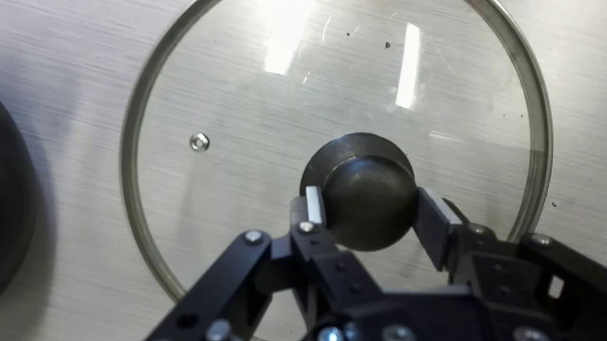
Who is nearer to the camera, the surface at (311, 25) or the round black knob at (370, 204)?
The round black knob at (370, 204).
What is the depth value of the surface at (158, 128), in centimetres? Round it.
27 cm.
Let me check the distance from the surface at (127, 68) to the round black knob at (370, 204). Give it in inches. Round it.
9 in.
